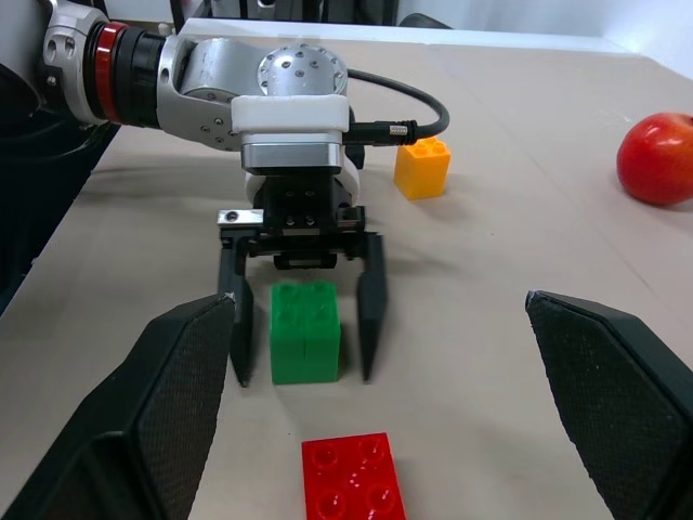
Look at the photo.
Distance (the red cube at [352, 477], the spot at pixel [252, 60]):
24 centimetres.
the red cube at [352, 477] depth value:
15 centimetres.
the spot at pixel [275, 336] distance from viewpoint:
19 centimetres.
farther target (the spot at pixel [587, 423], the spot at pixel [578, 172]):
The spot at pixel [578, 172].
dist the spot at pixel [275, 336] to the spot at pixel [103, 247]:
16 centimetres.
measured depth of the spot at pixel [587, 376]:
8 centimetres.
